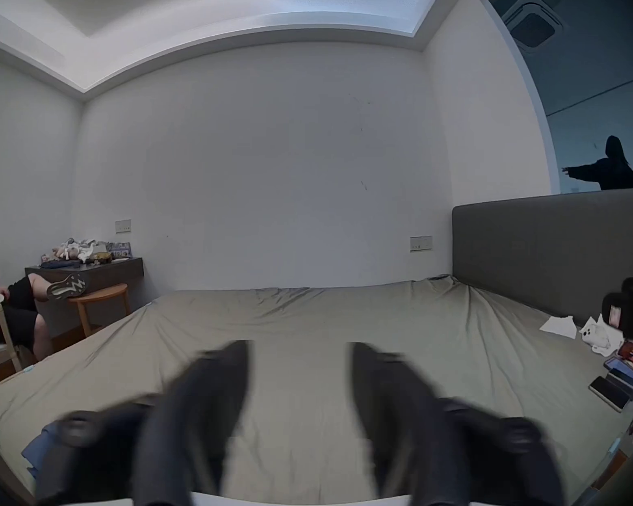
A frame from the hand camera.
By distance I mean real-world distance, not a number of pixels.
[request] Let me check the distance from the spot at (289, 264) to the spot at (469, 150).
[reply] 1.42 m
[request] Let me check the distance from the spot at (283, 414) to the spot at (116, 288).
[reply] 1.27 m
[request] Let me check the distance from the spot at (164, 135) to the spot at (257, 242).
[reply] 1.09 m
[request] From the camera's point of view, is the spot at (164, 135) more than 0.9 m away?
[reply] yes
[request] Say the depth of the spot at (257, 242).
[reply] 1.45 m
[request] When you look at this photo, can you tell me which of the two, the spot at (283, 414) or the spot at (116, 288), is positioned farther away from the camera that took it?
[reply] the spot at (116, 288)
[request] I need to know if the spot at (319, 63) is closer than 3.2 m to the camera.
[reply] yes
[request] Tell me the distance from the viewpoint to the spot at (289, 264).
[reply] 1.47 m
